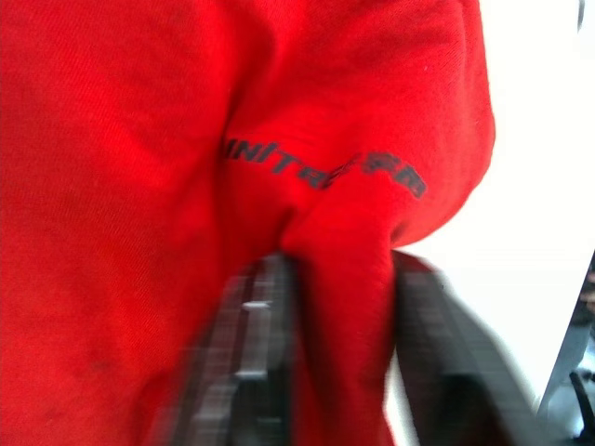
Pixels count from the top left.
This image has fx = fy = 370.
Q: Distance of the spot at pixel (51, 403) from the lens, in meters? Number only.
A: 0.084
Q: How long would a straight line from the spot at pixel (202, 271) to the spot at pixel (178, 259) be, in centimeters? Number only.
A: 0.8
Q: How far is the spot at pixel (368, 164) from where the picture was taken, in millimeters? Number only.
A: 87
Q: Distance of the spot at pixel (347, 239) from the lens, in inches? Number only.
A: 3.0
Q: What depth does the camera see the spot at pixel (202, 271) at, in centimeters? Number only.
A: 9.9
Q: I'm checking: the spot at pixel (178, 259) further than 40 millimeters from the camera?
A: Yes.
